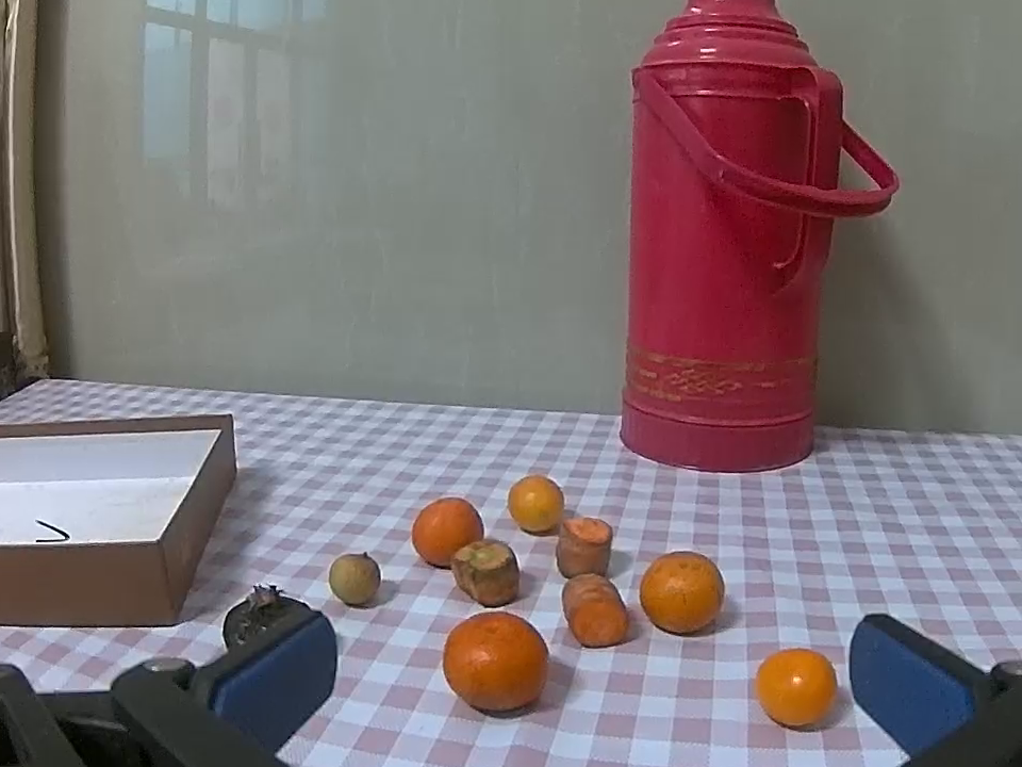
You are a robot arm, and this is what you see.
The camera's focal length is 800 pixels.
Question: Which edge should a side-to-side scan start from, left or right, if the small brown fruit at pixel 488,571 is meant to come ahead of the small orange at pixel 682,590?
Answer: Left.

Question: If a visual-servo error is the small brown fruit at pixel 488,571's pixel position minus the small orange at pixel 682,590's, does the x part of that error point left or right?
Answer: Left.

